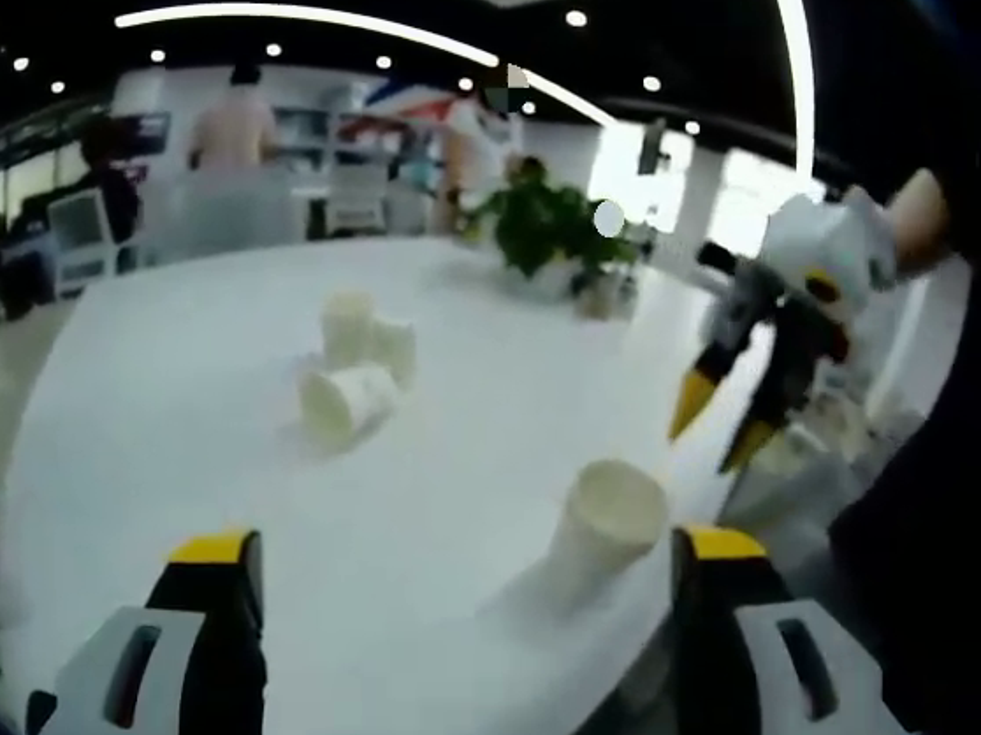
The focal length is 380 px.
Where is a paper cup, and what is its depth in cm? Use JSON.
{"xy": [350, 400], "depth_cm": 33.8}
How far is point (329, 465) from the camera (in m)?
0.331
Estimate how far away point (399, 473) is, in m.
0.339
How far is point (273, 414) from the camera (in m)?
0.377
